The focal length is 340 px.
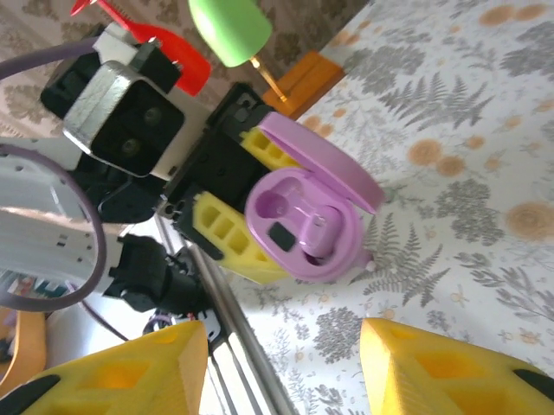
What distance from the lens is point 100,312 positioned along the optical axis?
2.182 feet

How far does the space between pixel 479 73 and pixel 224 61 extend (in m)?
0.344

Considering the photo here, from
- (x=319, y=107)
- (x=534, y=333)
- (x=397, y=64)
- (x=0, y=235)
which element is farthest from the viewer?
(x=319, y=107)

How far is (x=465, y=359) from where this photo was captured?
0.069 meters

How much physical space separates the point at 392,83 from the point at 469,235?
0.930 feet

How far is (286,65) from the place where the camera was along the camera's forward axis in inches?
29.62

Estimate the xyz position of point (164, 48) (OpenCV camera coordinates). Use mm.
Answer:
(-159, -218, 462)

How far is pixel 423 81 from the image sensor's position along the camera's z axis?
1.611 feet

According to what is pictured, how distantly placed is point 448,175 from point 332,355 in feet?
0.814

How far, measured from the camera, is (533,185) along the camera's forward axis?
1.115ft

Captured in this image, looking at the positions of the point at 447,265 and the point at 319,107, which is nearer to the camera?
the point at 447,265

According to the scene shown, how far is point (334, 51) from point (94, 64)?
0.540 meters

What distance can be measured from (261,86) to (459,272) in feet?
1.889

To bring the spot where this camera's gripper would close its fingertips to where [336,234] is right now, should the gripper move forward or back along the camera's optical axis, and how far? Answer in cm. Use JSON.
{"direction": "forward", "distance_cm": 4.3}

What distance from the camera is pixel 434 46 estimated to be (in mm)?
513

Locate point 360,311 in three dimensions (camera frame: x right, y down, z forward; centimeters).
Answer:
(9.1, 11.7, 37.7)

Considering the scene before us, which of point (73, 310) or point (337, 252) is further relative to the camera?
point (73, 310)

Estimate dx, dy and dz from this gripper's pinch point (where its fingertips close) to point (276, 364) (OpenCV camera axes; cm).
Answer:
(-0.5, 15.2, 30.9)

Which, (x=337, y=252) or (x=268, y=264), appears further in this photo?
(x=268, y=264)

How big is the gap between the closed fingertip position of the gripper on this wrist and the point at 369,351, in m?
0.023

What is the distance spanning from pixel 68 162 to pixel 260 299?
287mm

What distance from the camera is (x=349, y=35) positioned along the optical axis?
25.84 inches

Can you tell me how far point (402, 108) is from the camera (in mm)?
489

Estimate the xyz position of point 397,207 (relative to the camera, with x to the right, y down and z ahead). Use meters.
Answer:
(0.145, 0.000, 0.415)

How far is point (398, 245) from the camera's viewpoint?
0.390 m

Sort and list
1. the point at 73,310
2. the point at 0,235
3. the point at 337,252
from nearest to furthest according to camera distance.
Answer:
the point at 337,252, the point at 0,235, the point at 73,310

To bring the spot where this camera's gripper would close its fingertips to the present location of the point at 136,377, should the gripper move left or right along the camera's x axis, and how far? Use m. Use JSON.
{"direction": "left", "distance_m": 0.032}
